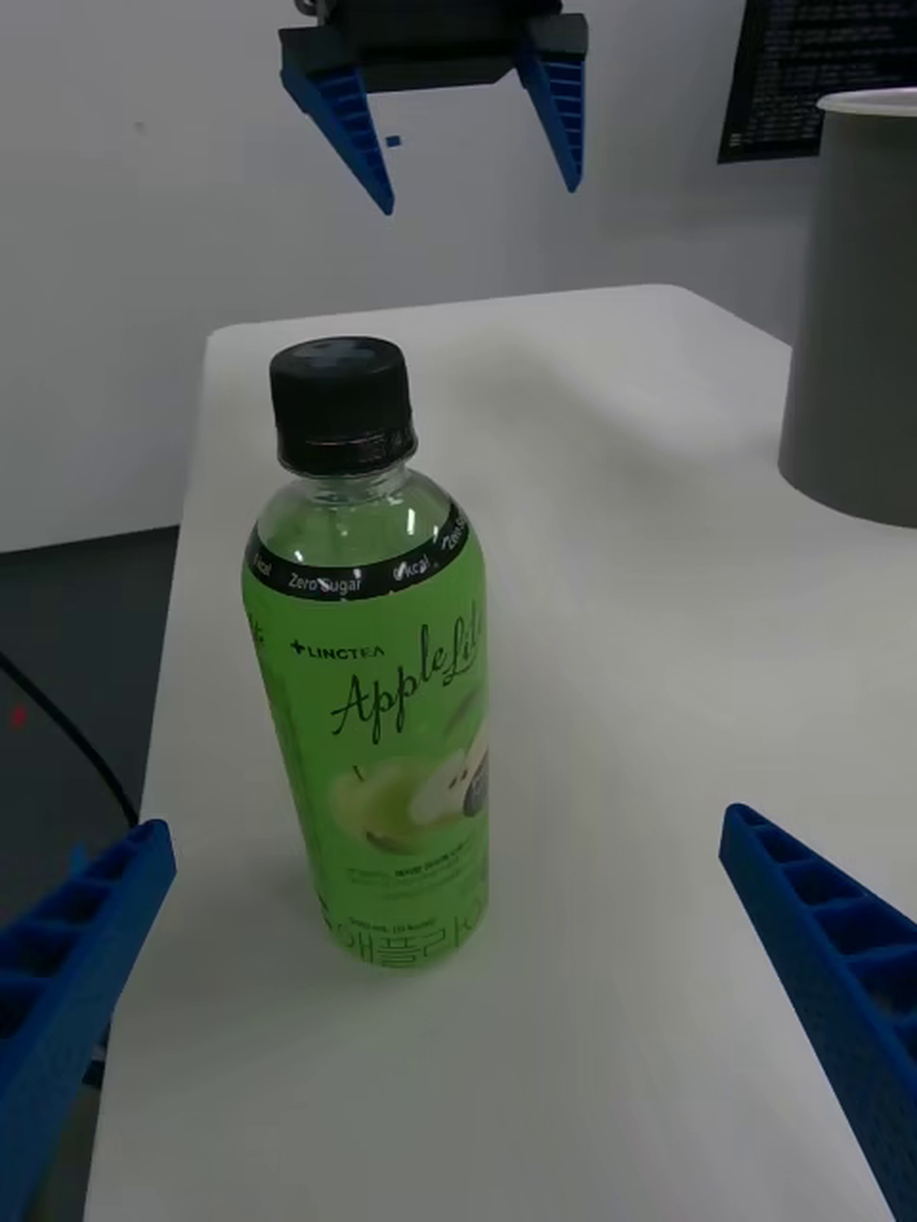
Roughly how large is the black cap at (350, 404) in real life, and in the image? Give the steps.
Real size ~ 2.8 cm
Edge pixels: (276, 414), (407, 398)
Apparent size = sqrt((407 - 276)**2 + (414 - 398)**2) = 132 px
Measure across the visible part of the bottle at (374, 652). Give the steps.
Real size ~ 5.9 cm
Edge pixels: (258, 656), (486, 649)
Apparent size = sqrt((486 - 258)**2 + (656 - 649)**2) = 228 px
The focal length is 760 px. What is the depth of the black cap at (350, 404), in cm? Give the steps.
Depth = focal length * real size / apparent size = 760 * 2.8 / 132 = 16.1 cm
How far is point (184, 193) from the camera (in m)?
1.511
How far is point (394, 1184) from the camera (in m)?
0.209
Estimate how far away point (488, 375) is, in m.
0.736
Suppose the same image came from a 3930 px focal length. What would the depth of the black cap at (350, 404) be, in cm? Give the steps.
Depth = focal length * real size / apparent size = 3930 * 2.8 / 132 = 83.4 cm
